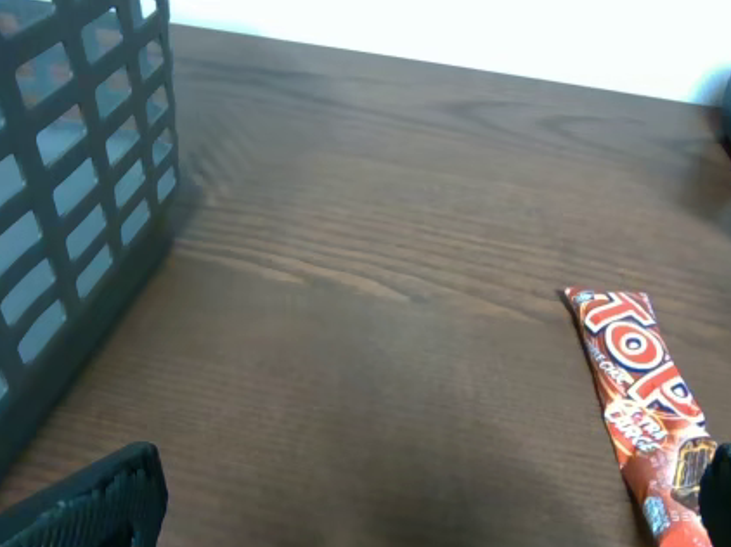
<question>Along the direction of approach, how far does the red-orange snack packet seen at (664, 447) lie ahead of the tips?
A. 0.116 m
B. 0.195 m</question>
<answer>A.</answer>
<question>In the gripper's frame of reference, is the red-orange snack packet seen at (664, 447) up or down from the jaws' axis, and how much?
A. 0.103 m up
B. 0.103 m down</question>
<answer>B.</answer>
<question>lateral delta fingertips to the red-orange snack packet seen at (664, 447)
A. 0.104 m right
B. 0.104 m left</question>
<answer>A.</answer>
